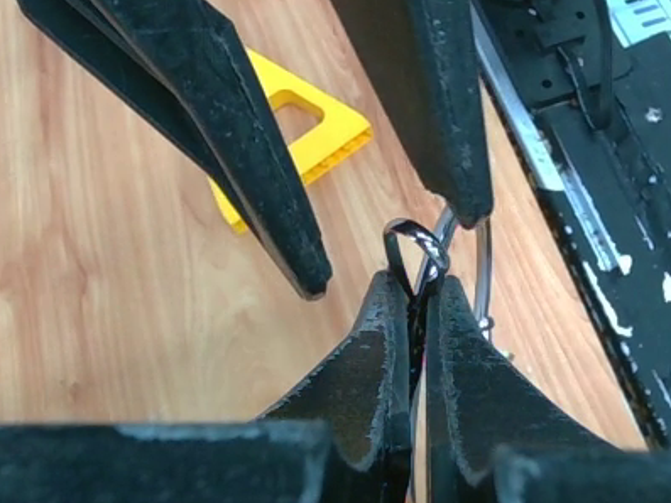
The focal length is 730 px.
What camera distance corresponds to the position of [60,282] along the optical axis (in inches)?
16.39

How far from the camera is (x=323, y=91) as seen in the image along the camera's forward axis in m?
0.422

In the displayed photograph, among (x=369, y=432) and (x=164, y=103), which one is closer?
(x=369, y=432)

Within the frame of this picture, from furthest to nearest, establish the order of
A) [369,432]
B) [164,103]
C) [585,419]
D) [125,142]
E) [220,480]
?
[125,142] > [585,419] > [164,103] > [369,432] > [220,480]

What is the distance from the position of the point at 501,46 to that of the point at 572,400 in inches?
8.45

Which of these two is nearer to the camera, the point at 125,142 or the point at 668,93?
the point at 668,93

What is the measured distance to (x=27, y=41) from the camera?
1.588ft

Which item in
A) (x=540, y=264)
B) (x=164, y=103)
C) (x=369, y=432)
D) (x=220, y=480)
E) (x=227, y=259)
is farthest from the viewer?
(x=227, y=259)

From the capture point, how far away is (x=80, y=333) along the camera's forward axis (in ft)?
1.323

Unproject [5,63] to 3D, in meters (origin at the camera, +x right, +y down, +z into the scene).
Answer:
(-0.205, -0.120, 0.480)

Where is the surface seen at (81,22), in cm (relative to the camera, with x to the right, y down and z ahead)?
(-4.2, -3.9, 12.7)

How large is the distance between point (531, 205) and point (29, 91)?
31.3 centimetres

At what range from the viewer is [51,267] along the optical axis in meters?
0.420

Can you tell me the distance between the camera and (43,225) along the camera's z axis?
431mm

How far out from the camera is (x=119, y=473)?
0.114 feet

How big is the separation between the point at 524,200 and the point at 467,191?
292mm

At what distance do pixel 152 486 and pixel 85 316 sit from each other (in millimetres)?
393

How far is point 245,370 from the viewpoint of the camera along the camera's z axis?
0.383 metres

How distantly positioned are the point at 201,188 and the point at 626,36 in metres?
0.273

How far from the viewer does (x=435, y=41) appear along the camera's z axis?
0.349 feet

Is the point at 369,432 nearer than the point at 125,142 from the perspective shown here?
Yes

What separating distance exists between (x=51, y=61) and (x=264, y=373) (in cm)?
24.9

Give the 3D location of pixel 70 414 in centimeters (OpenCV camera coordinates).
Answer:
(-13.0, 8.0, 38.7)
